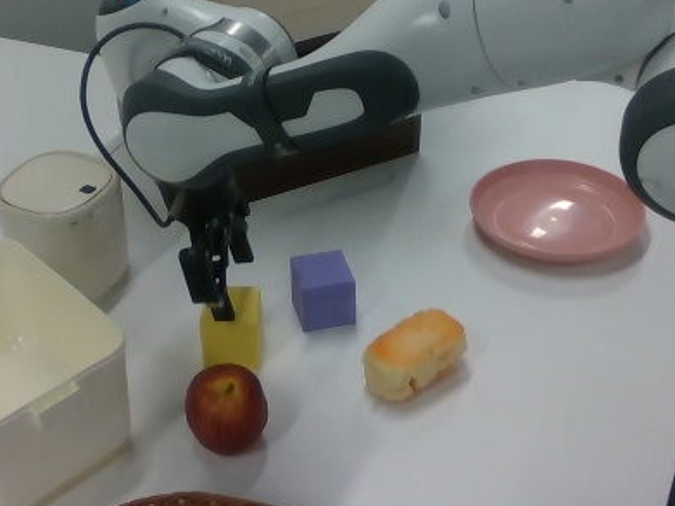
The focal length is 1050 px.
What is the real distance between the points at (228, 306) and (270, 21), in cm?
30.6
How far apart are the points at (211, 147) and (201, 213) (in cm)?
20.5
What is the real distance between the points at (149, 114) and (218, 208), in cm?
21.3
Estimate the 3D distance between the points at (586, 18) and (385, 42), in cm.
13.1
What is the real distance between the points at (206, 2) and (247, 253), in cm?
32.4
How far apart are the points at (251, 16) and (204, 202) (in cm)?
19.8
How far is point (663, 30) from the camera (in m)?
0.65
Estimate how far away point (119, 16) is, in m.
0.89
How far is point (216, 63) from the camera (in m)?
0.83
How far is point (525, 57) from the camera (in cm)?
68.1
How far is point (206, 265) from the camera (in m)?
0.99
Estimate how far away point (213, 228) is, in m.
1.02
